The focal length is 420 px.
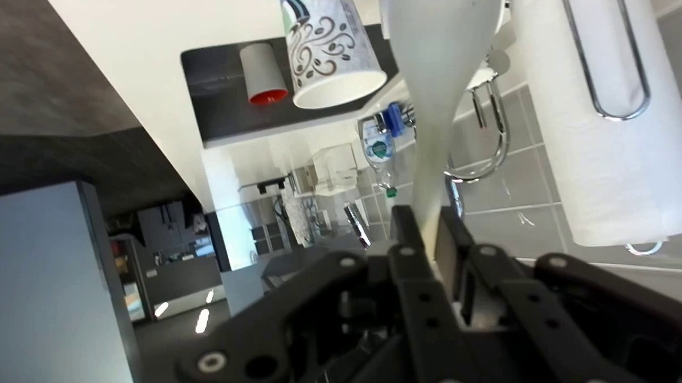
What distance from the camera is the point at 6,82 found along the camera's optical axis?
205.0 centimetres

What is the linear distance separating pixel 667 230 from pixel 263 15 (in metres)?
0.446

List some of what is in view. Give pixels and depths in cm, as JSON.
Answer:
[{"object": "plastic spoon", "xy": [435, 99], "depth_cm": 16.2}]

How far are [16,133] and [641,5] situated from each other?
10.726 ft

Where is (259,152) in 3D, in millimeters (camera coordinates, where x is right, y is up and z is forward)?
(-253, 121, 1297)

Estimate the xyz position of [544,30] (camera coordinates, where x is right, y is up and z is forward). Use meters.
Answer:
(0.207, 0.164, 0.422)

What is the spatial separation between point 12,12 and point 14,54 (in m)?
0.324

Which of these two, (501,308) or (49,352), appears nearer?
(501,308)

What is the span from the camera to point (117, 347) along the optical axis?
3.547 meters

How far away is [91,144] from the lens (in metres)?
3.206

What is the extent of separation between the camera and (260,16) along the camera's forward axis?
0.437 m

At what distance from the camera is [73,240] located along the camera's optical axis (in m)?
3.633

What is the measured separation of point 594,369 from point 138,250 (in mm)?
5962

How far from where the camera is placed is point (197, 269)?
17.015ft

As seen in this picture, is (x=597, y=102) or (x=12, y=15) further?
(x=12, y=15)

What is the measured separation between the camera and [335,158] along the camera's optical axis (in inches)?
60.76

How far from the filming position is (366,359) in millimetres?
88

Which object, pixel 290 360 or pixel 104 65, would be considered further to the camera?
pixel 104 65
